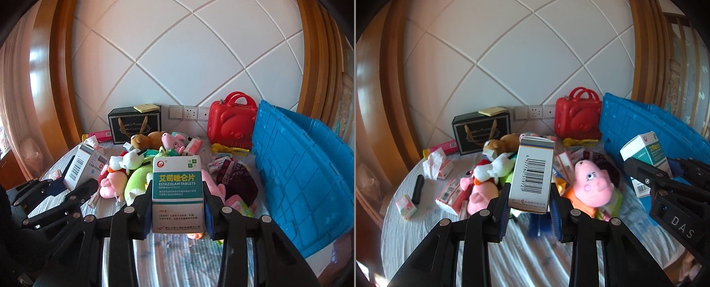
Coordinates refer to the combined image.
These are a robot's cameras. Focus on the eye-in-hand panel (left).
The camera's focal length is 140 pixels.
Input: What's the actual width across the Estazolam tablet box near (178, 193)? Tell me briefly.
Output: It measures about 1.4 inches.
Input: Of the two, the brown bear near (146, 139) and the green plush near (138, 183), which is closest to the camera? Tell me briefly.
Output: the green plush
Input: Checking: how far is the Estazolam tablet box near (178, 193) from my camera right now? Tell me briefly.
Output: I'd estimate 3.6 inches.
